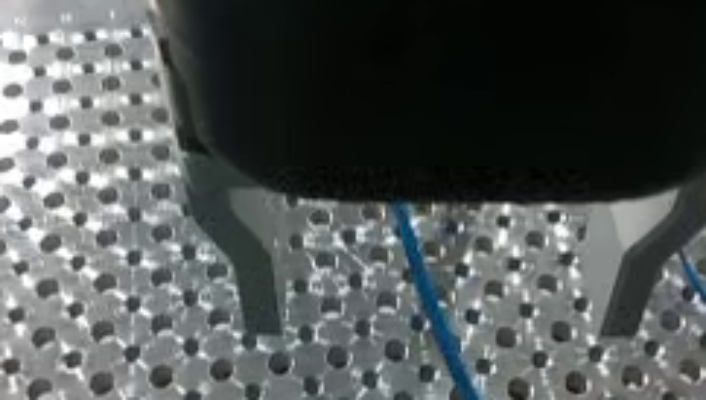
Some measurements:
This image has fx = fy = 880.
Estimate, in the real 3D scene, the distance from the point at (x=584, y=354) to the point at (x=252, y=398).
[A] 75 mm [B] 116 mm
B
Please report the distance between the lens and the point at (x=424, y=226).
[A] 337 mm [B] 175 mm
A
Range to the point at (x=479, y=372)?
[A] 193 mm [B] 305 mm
B
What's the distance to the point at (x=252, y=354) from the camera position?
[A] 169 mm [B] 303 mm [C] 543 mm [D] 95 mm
B
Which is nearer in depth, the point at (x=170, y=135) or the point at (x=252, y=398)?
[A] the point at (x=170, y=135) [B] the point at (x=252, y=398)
B
